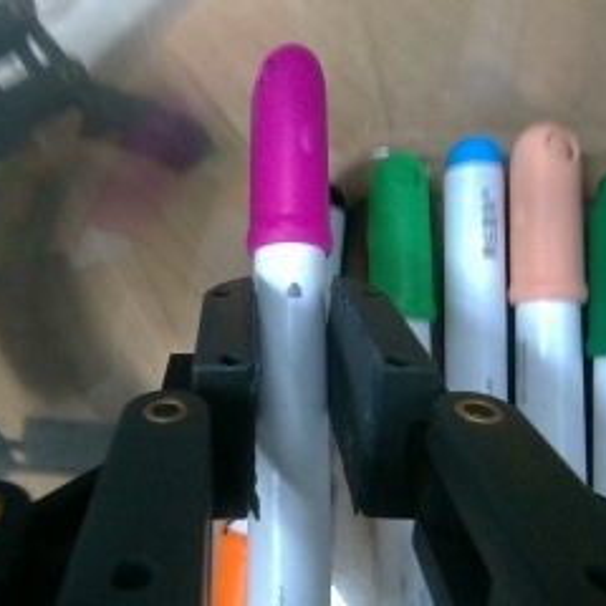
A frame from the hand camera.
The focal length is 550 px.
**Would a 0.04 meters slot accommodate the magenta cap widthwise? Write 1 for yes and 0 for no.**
1

